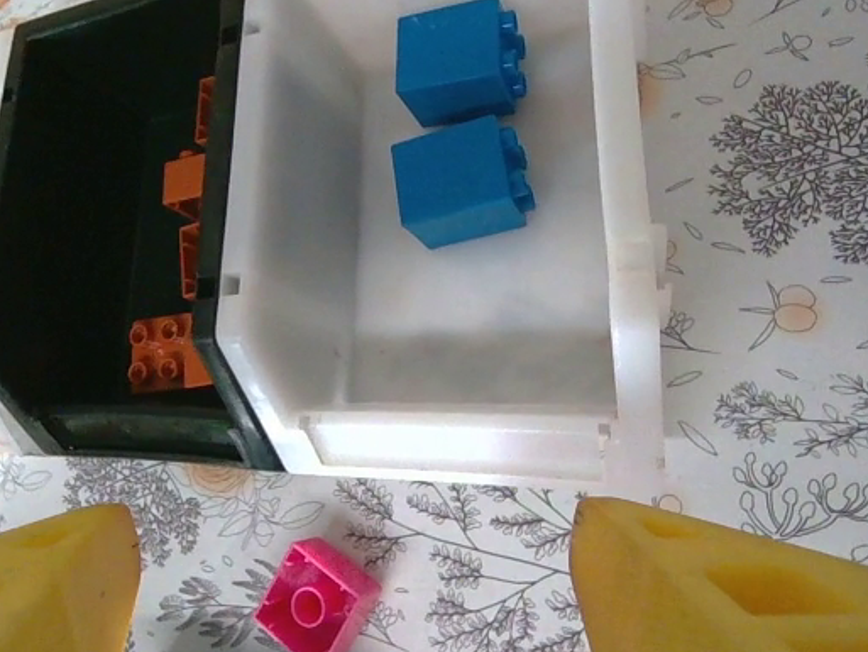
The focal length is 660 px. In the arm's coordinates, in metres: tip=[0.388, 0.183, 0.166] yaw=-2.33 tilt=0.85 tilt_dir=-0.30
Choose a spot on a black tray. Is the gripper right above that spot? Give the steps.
Black tray: at (88, 149)
Where the gripper would land: (550, 506)
Error right in the picture ≈ -0.181 m
Error up in the picture ≈ 0.157 m
Picture right, in the arm's axes = (cos(yaw), sin(yaw)) = (cos(-2.33), sin(-2.33)) = (-0.688, -0.725)
Picture up, in the arm's axes = (-sin(yaw), cos(yaw)) = (0.725, -0.688)
Move = error right × picture right + error up × picture up = -0.181 × (-0.688, -0.725) + 0.157 × (0.725, -0.688) = (0.238, 0.023) m
New position = tip + move = (0.388, 0.183) + (0.238, 0.023) = (0.626, 0.206) m
Distance to move = √(0.238² + 0.023²) = 0.239 m
Lined up (within 0.02 m)? 0.239 ≥ 0.02, so no
